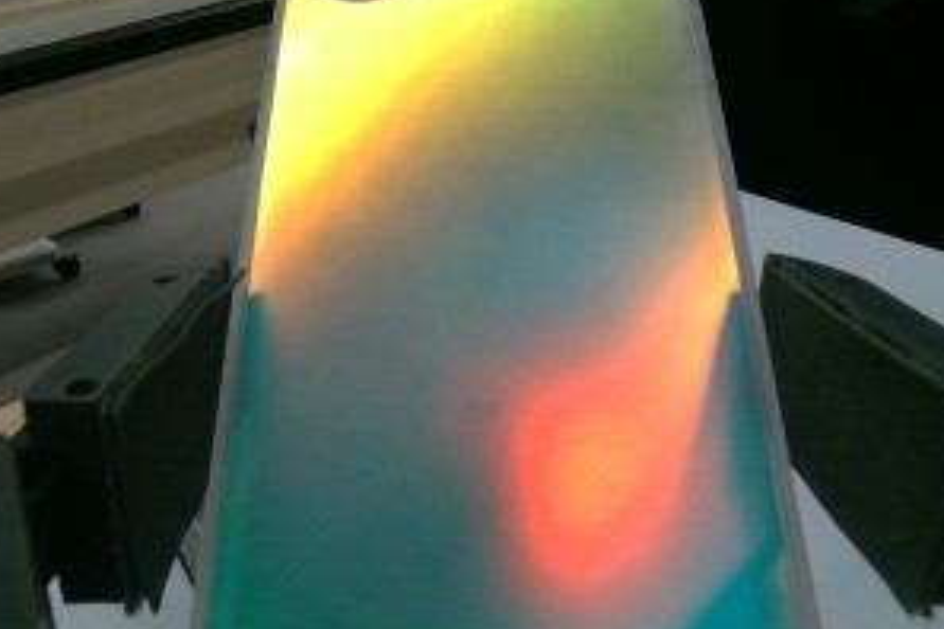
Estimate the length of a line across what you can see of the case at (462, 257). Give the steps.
True size ≈ 6.6 cm
Edges: (239, 257), (748, 257)
Apparent size = 748 − 239 = 509 px
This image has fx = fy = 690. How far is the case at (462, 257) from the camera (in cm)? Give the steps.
Distance = focal length × true size ÷ apparent size = 690 × 6.6 ÷ 509 = 8.9 cm
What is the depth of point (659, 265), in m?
0.09
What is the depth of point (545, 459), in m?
0.08
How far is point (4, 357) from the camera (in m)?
1.55
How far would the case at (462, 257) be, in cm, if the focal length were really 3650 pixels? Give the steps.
Distance = focal length × true size ÷ apparent size = 3650 × 6.6 ÷ 509 = 47.3 cm
